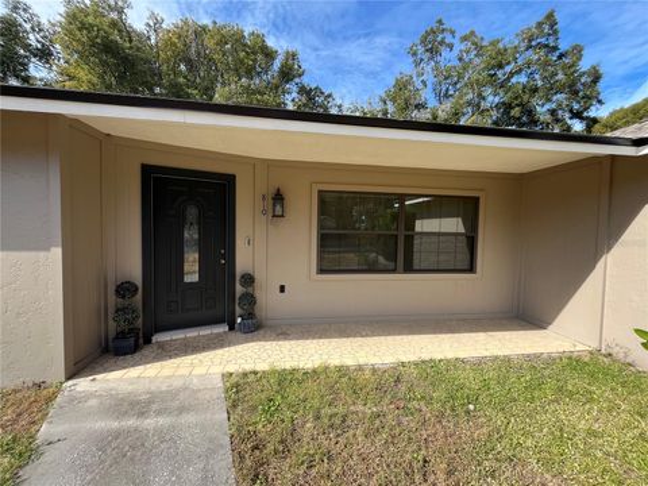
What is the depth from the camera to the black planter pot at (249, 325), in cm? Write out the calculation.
Opposite edges: (237, 325), (260, 325)
Physical size across the line of sight ≈ 32.2 cm
Size in the image = 260 - 237 = 23 px
Focal length ≈ 310 px
Depth = focal length * physical size / size in the image = 310 * 32.2 / 23 = 434.0 cm
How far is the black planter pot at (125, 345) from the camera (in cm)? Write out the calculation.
Opposite edges: (111, 343), (139, 343)
Physical size across the line of sight ≈ 31.2 cm
Size in the image = 139 - 111 = 28 px
Depth = focal length * physical size / size in the image = 310 * 31.2 / 28 = 345.4 cm
